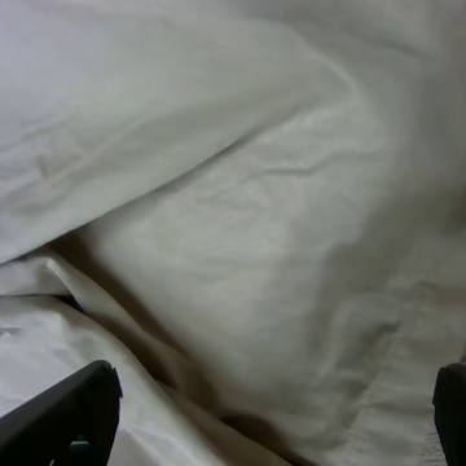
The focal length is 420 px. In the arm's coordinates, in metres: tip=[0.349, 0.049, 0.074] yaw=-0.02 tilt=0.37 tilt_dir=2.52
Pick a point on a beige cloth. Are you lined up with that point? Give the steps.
Beige cloth: pixel (260, 148)
Spot straight below the gripper: (337, 274)
Error right in the picture ~ -0.033 m
Error up in the picture ~ 0.050 m
Picture right, in the arm's axes = (cos(yaw), sin(yaw)) = (cos(-0.02), sin(-0.02)) = (1.000, -0.020)
Picture up, in the arm's axes = (-sin(yaw), cos(yaw)) = (0.020, 1.000)
Move = error right * picture right + error up * picture up = -0.033 * (1.000, -0.020) + 0.050 * (0.020, 1.000) = (-0.032, 0.051) m
Target = tip + move = (0.349, 0.049) + (-0.032, 0.051) = (0.317, 0.100) m
Distance to move = sqrt((-0.032)**2 + 0.051**2) = 0.060 m
Lined up (within 0.02 m)? 0.060 >= 0.02, so no
